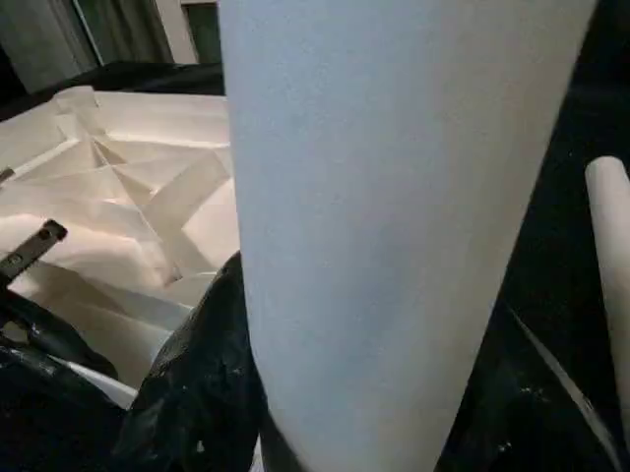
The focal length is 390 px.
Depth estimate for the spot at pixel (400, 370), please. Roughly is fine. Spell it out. six centimetres
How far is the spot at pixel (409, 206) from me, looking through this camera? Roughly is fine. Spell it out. five centimetres
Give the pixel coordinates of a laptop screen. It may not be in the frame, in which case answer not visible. not visible
